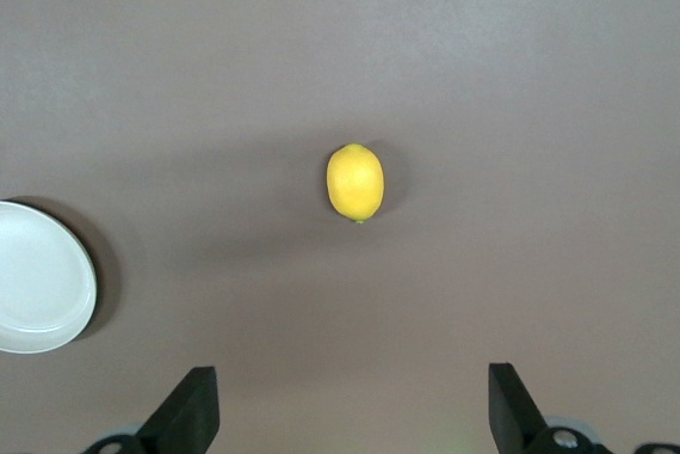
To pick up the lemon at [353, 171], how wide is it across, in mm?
63 millimetres
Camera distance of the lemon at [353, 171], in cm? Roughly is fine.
51 centimetres
